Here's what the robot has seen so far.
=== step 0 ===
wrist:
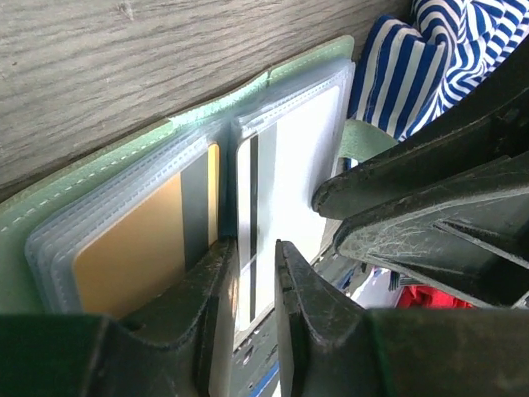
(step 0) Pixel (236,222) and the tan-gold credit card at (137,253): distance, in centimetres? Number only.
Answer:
4.2
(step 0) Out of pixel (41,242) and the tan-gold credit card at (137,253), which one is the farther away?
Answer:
tan-gold credit card at (137,253)
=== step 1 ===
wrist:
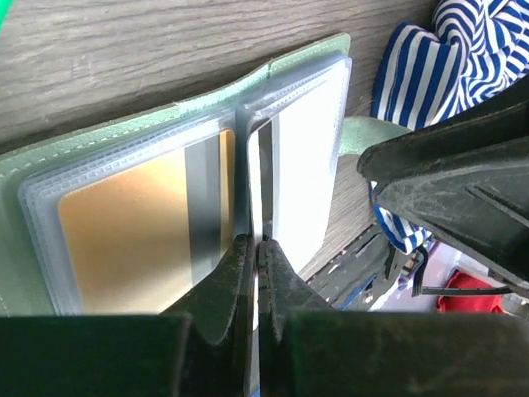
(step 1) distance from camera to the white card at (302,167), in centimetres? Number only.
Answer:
17.4
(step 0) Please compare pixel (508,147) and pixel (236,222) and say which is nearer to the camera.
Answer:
pixel (236,222)
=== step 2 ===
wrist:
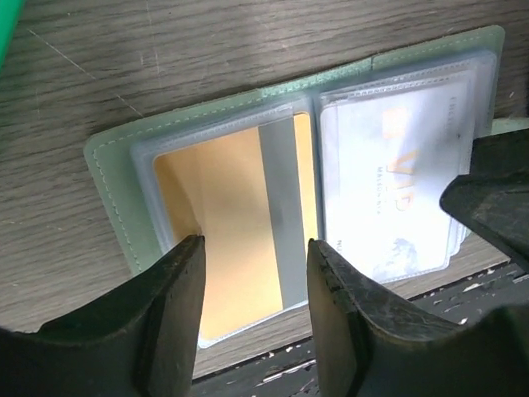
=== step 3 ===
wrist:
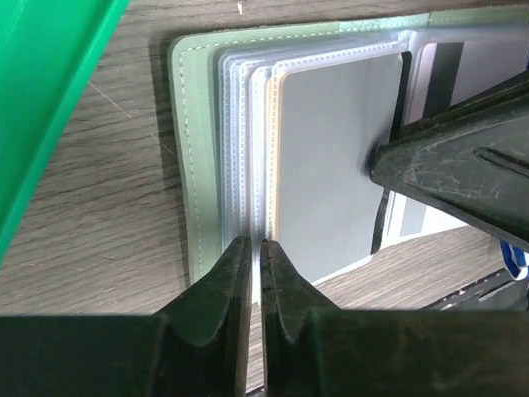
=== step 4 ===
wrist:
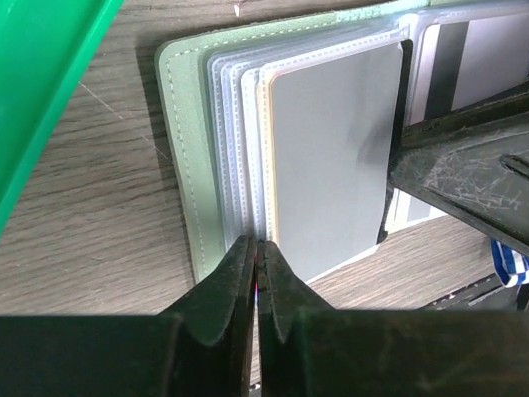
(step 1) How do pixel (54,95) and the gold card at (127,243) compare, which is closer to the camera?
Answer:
pixel (54,95)
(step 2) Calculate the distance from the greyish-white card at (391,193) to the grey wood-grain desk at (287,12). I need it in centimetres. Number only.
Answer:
7.9
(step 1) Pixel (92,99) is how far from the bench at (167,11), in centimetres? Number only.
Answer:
3.1
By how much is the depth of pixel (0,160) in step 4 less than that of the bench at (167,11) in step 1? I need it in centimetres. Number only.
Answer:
3.4
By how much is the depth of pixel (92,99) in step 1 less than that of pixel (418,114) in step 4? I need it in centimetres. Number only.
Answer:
5.8
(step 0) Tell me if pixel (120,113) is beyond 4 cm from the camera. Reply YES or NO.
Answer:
YES
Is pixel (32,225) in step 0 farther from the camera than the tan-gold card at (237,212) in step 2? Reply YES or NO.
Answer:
NO
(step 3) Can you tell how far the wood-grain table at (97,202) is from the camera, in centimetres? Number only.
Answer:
12.9
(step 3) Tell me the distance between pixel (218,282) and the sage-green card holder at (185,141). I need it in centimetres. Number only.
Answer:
4.9
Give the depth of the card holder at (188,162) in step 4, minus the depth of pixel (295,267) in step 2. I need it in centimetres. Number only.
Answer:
-4.2
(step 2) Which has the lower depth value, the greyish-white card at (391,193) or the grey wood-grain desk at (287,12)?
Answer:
grey wood-grain desk
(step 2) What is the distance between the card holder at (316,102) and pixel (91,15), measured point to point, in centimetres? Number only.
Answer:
7.4
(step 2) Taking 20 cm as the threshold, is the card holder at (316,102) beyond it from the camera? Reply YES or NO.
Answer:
NO
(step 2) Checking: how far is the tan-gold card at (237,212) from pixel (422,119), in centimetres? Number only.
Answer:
7.5
